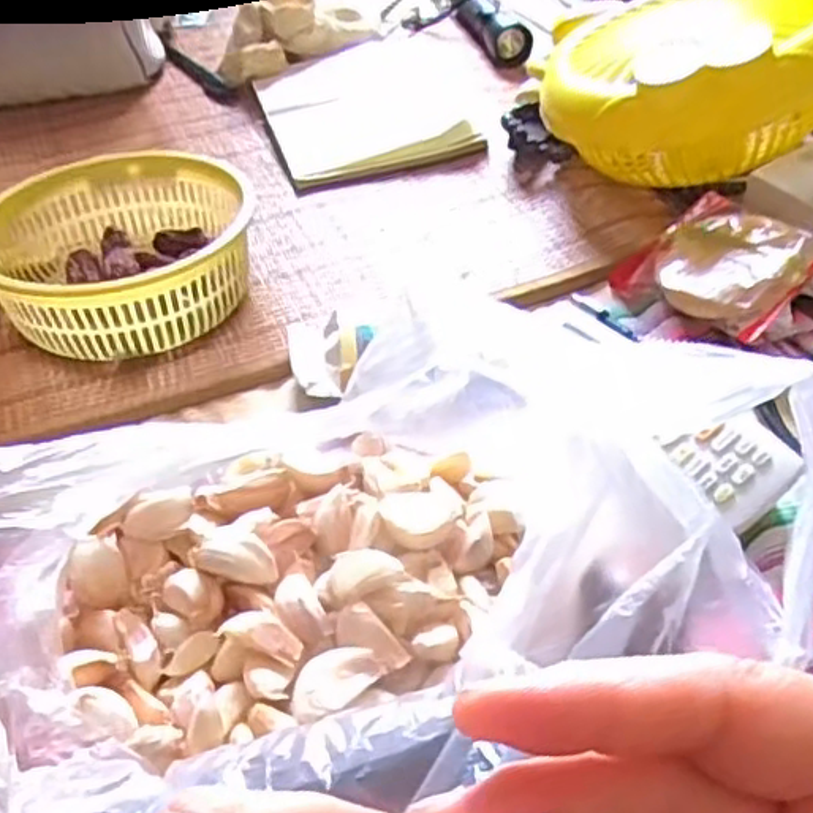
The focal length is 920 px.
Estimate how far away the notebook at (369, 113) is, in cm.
69.8
